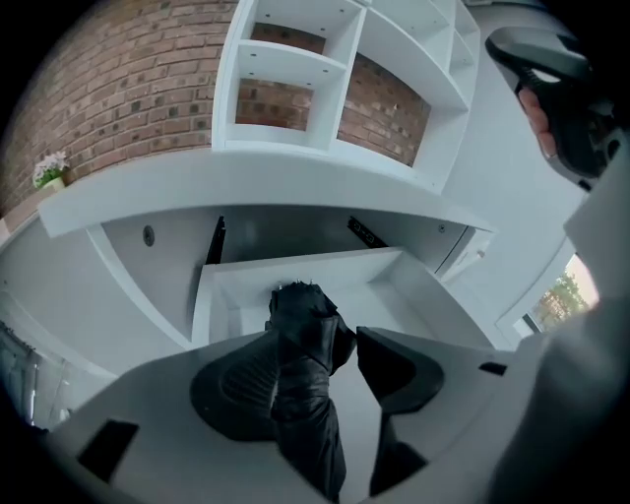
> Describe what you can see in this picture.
A wide-angle view shows a black object held in your gripper over an open white drawer, with white shelves and a brick wall behind it and part of another hand-held device at the upper right.
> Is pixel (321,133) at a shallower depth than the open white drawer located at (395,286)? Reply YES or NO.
NO
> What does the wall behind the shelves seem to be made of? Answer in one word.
Brick
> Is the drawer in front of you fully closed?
No, the drawer is pulled open.
